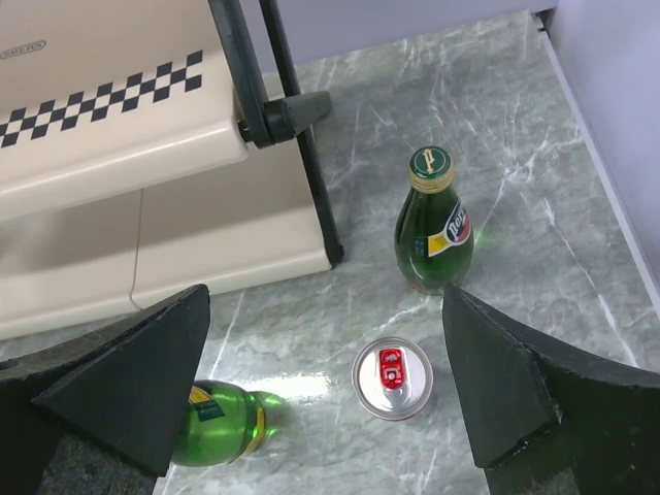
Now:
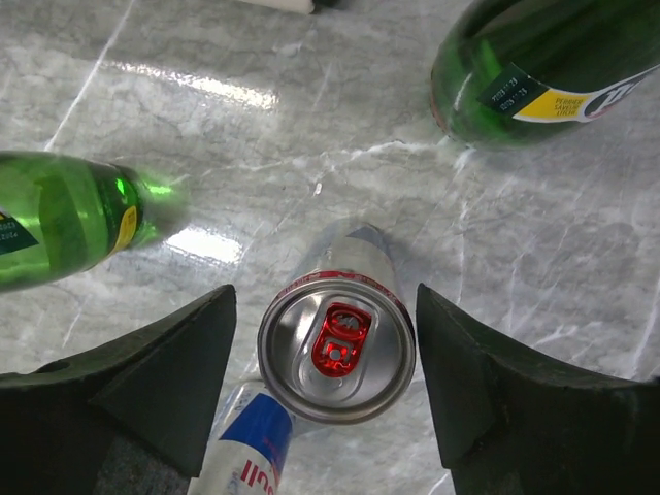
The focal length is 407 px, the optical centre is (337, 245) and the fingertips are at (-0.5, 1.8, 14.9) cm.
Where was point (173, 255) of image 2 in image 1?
[290, 439]
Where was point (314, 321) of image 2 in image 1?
[376, 367]
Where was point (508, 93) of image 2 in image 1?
[420, 248]
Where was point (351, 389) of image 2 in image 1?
[407, 393]
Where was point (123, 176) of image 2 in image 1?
[250, 394]
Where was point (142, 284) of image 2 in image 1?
[274, 472]
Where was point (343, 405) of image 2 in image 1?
[408, 406]
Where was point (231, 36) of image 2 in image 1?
[294, 296]
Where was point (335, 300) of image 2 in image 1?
[382, 348]
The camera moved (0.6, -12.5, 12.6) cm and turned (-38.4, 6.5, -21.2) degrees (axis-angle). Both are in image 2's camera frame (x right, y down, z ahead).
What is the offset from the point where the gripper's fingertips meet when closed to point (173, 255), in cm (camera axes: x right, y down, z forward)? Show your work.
Match in image 1: (290, 439)
Lens distortion: small
Corrected for the turn = (290, 439) rotated by (38.4, -6.5, 21.2) degrees = (231, 121)
Disparity in y = 121 - 255 = -134 px
Pixels from centre = 121 - 245 = -124 px
Depth = (focal length * move down - pixels from centre * move ahead) / disparity = (407 * (-12.5) - (-124) * 12.6) / (-134) = (-5087.5 - (-1562.4)) / (-134) = -3525.1 / (-134) = 26.3 cm
Right of the camera = (x - centre x) * depth / focal length = (173 - 337) * 26.3 / 407 = -10.6 cm
Down from the camera = (y - centre y) * depth / focal length = (255 - 245) * 26.3 / 407 = 0.6 cm
From the fingertips = (right, down, depth) - fingertips = (-10.6, 0.6, 26.3) - (-0.5, 1.8, 14.9) = (-10.1, -1.2, 11.4) cm
Between the fingers? no
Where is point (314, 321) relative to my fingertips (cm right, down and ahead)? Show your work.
Match in image 1: (376, 367)
Lens distortion: small
Corrected for the turn = (376, 367) rotated by (38.4, -6.5, 21.2) degrees = (334, 86)
Disparity in y = 86 - 321 = -235 px
Pixels from centre = 86 - 245 = -159 px
Depth = (focal length * move down - pixels from centre * move ahead) / disparity = (407 * (-12.5) - (-159) * 12.6) / (-235) = (-5087.5 - (-2003.4)) / (-235) = -3084.1 / (-235) = 13.1 cm
Right of the camera = (x - centre x) * depth / focal length = (314 - 337) * 13.1 / 407 = -0.7 cm
Down from the camera = (y - centre y) * depth / focal length = (321 - 245) * 13.1 / 407 = 2.4 cm
From the fingertips = (right, down, depth) - fingertips = (-0.7, 2.4, 13.1) - (-0.5, 1.8, 14.9) = (-0.2, 0.6, -1.8) cm
Between the fingers? maybe
